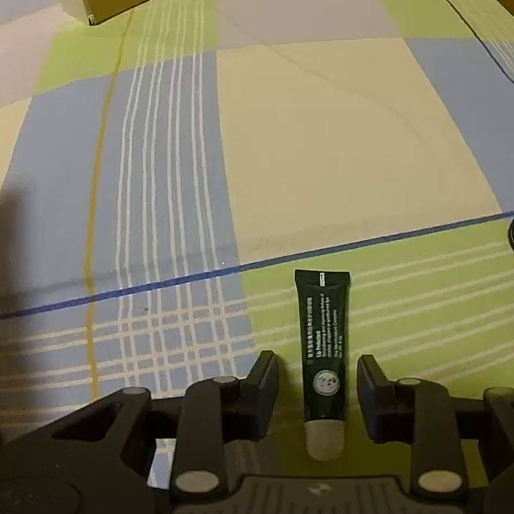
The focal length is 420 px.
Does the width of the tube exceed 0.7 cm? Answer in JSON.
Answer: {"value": true}
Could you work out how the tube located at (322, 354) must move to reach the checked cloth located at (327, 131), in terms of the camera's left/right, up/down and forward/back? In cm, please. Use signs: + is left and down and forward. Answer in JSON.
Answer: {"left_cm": -0.4, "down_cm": -11.4, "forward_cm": 6.9}
